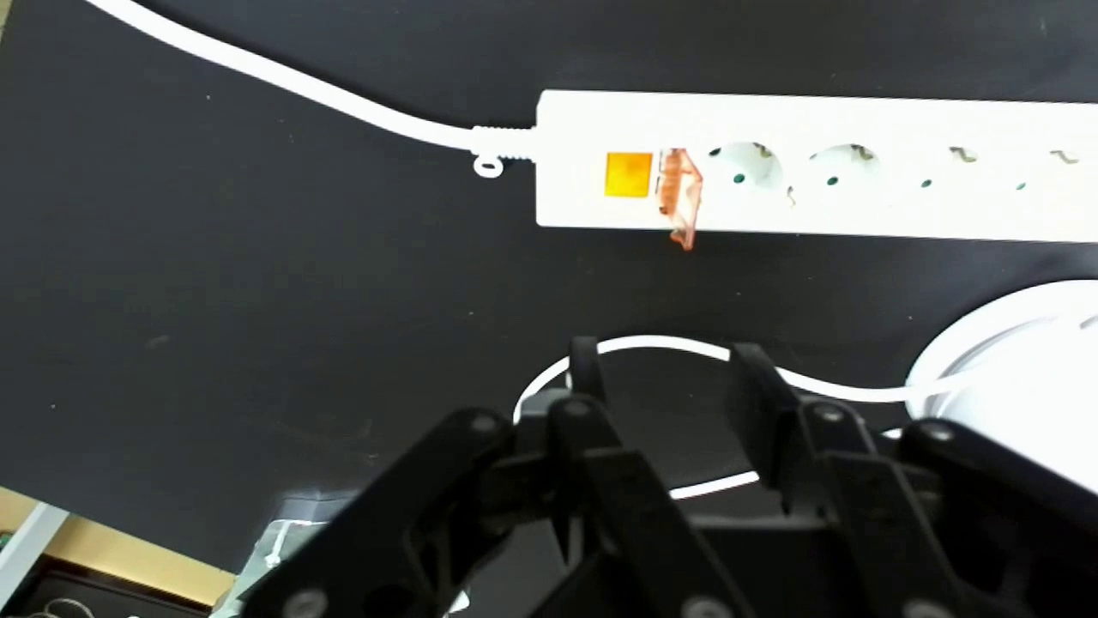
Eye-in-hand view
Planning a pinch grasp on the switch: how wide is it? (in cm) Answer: Approximately 1.9 centimeters
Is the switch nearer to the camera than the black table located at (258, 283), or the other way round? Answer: The switch
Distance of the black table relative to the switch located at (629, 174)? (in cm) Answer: Approximately 22.2 centimeters
